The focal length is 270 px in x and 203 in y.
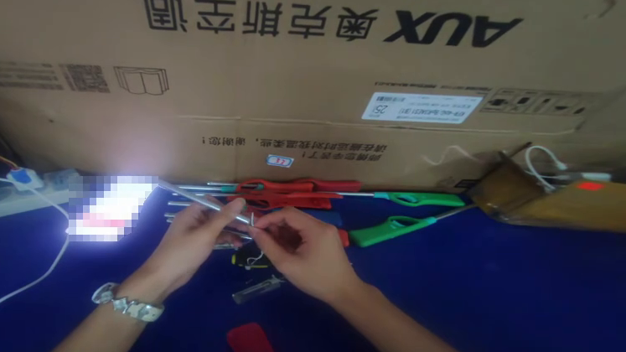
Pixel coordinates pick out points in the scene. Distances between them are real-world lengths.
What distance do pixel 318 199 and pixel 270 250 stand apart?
214 mm

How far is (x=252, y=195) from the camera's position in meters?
0.42

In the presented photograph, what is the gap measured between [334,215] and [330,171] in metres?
0.10

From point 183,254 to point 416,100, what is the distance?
0.38 meters

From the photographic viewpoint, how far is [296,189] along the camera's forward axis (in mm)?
465

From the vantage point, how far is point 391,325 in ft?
0.78

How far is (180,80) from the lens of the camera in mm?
307

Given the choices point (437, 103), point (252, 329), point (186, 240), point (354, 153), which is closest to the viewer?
point (186, 240)

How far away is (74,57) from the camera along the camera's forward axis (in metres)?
0.26

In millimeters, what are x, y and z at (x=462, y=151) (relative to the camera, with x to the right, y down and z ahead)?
(229, -50, 498)

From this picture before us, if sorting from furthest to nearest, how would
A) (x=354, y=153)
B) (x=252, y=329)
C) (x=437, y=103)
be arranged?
1. (x=354, y=153)
2. (x=437, y=103)
3. (x=252, y=329)

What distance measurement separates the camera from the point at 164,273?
0.20m

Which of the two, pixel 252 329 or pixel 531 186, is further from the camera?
pixel 531 186

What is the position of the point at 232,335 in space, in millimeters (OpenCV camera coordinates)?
(-79, 212, 250)

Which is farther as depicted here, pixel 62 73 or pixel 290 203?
pixel 290 203

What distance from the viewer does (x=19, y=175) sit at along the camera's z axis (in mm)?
303

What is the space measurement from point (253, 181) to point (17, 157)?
1.274ft

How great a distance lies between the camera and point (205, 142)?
0.39 m

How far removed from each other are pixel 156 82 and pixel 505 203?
1.922 ft

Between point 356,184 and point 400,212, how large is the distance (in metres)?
0.09

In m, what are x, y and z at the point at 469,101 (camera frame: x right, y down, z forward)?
(0.197, -0.127, 0.417)

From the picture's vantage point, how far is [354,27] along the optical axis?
308mm
